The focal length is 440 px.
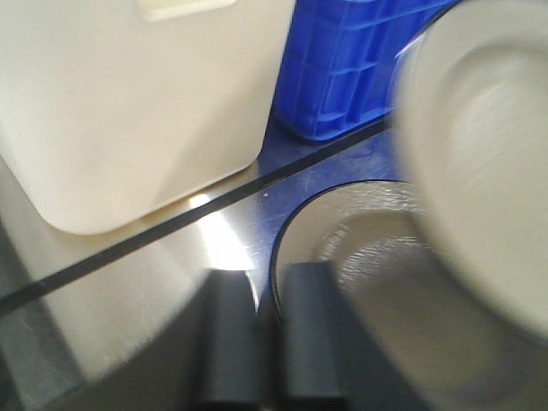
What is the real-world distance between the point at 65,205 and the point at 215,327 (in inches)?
11.22

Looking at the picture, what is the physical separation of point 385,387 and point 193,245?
334mm

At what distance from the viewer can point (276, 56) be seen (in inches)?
14.51

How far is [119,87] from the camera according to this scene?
28.6 centimetres

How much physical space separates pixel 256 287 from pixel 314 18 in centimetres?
24.9

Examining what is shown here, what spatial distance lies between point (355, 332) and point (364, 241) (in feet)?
0.790

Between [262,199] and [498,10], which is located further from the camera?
[262,199]

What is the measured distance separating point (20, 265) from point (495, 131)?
0.361 metres

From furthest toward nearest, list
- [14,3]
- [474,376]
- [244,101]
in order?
1. [244,101]
2. [474,376]
3. [14,3]

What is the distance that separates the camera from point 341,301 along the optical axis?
0.328ft

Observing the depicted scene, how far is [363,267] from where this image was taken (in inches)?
12.81

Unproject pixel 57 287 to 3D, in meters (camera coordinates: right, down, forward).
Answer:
(-0.168, 0.063, 0.349)

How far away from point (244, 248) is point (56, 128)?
188mm

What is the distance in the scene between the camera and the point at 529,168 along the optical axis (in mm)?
266

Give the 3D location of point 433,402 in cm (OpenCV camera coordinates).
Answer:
(9.8, 12.1, 28.3)

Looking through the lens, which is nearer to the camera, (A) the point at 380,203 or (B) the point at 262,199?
(A) the point at 380,203

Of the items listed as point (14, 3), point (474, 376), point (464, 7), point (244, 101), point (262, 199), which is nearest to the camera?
point (14, 3)

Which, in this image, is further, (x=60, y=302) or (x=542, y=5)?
(x=60, y=302)

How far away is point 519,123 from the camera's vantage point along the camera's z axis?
27.4cm

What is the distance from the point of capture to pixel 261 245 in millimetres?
410

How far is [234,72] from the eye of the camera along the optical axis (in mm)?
346

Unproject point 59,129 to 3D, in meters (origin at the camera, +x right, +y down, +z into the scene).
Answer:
(-0.139, -0.049, 0.284)

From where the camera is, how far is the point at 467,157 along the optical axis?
0.857 feet
